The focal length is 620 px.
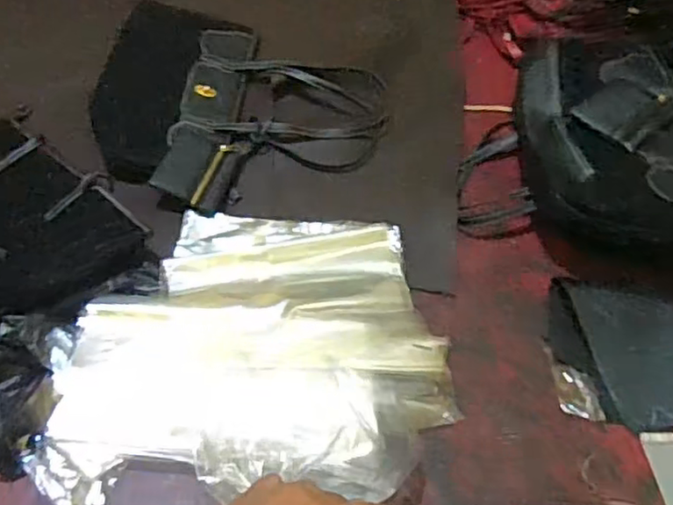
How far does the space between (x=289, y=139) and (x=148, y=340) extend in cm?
41.0

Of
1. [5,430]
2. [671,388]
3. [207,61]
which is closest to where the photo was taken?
[5,430]

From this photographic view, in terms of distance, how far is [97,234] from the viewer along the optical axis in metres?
0.786

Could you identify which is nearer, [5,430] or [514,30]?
[5,430]

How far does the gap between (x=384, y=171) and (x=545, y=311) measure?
0.979 ft

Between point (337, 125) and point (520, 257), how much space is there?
34.7cm

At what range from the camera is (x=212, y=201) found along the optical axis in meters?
0.912

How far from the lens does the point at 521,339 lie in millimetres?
850

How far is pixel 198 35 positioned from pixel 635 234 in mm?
774

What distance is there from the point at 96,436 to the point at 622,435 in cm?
61.0

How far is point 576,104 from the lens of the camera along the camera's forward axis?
0.948m

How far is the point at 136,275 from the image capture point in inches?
31.49

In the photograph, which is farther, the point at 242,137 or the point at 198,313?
the point at 242,137

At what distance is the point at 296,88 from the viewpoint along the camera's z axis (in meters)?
1.056

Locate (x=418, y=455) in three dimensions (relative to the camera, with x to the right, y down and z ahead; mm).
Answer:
(90, 231, 756)

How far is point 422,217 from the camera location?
925 millimetres

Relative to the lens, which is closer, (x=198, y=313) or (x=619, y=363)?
(x=198, y=313)

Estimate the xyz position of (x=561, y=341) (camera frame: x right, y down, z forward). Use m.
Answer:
(0.287, 0.111, 0.860)

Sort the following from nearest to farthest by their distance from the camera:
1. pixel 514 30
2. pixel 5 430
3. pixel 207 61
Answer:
pixel 5 430 → pixel 207 61 → pixel 514 30

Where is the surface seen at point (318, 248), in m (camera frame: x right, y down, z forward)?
(-0.029, -0.008, 0.888)

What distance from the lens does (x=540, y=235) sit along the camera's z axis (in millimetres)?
947

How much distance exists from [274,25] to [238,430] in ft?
2.470

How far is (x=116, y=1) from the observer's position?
1.069 meters
